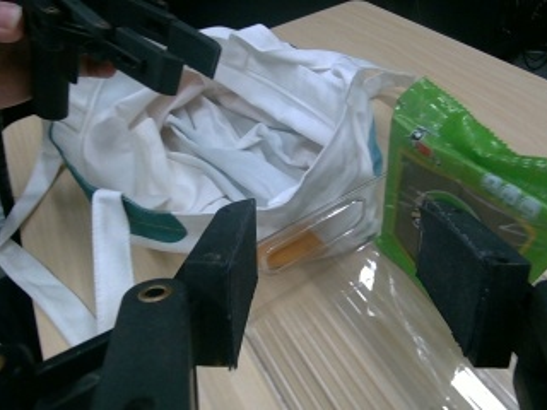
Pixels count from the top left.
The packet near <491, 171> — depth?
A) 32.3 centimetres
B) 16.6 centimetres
B
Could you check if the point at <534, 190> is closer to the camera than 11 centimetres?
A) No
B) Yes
A
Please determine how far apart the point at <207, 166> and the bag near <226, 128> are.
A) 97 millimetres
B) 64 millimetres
B
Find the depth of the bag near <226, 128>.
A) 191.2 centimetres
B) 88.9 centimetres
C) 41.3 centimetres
C
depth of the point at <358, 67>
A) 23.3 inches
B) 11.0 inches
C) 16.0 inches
B
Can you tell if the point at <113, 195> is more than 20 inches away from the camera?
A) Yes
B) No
B
